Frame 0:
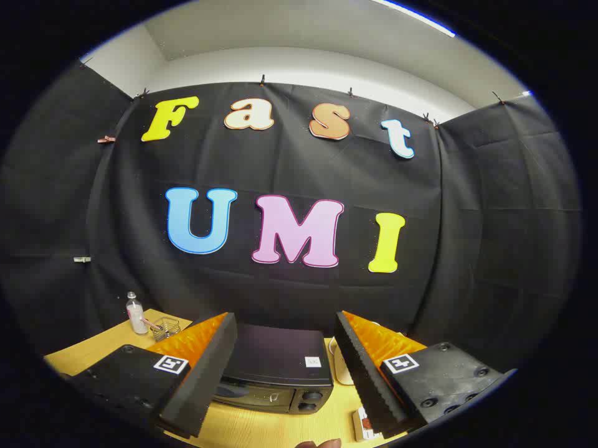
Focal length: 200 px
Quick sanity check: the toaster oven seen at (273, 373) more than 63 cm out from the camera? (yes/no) no
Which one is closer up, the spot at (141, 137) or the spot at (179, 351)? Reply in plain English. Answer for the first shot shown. In the comparison between the spot at (141, 137) and the spot at (179, 351), the closer to the camera is the spot at (179, 351).
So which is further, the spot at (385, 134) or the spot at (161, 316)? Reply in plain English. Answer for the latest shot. Looking at the spot at (385, 134) and the spot at (161, 316), the one further back is the spot at (385, 134).
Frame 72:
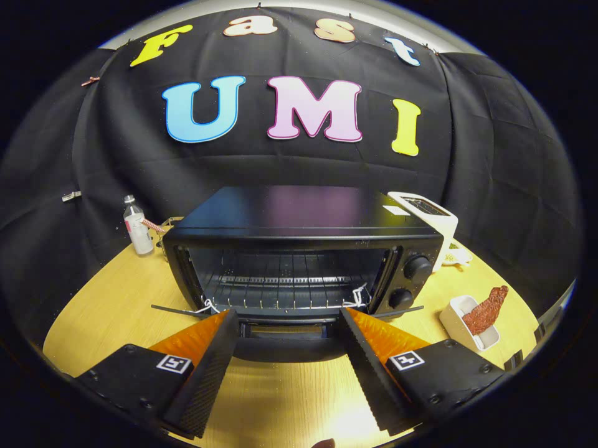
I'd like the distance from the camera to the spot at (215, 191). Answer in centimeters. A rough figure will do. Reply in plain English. The camera sees the spot at (215, 191) at a depth of 71 cm.
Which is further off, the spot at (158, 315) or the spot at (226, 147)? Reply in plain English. Measured from the camera, the farther of the spot at (158, 315) and the spot at (226, 147) is the spot at (226, 147).
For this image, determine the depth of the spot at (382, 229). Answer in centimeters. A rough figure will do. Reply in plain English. The distance between the camera and the spot at (382, 229) comes out to 21 cm.
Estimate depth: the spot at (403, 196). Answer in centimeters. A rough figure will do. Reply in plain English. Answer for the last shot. From where the picture was taken, the spot at (403, 196) is about 50 cm away.
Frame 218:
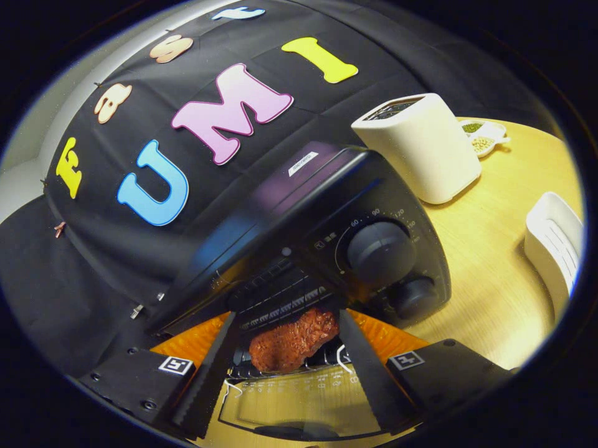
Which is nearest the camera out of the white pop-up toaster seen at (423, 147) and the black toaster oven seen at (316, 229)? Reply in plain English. Checking the white pop-up toaster seen at (423, 147) against the black toaster oven seen at (316, 229), the one with less depth is the black toaster oven.
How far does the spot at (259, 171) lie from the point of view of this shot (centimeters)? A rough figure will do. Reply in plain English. Measured from the camera, the spot at (259, 171) is 64 cm away.
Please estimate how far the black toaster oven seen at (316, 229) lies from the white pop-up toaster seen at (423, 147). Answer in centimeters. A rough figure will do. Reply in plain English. The white pop-up toaster seen at (423, 147) lies at a distance from the black toaster oven seen at (316, 229) of about 20 cm.
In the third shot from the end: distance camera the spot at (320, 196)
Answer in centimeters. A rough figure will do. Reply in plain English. In camera coordinates, the spot at (320, 196) has a depth of 85 cm.
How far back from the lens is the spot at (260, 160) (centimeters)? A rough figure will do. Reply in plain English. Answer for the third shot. The distance between the camera and the spot at (260, 160) comes out to 63 cm.
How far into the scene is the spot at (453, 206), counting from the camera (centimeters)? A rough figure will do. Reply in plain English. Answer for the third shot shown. The camera depth at the spot at (453, 206) is 23 cm.
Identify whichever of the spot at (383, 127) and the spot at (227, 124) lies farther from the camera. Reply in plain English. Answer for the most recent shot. Of the spot at (383, 127) and the spot at (227, 124), the more remote from the camera is the spot at (227, 124).
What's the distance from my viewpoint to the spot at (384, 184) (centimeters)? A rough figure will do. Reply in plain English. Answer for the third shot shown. The spot at (384, 184) has a depth from the camera of 9 cm.
